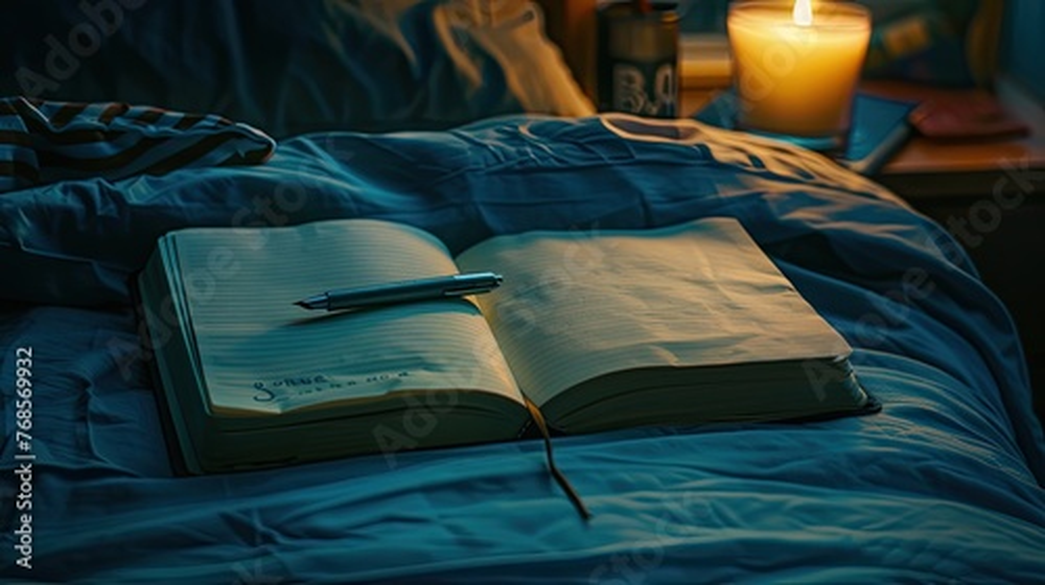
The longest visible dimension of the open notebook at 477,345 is 28.9cm.
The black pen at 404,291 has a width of 0.9cm.
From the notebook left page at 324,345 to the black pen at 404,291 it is 4.9cm.
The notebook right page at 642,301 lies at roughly 104.9cm from the camera.
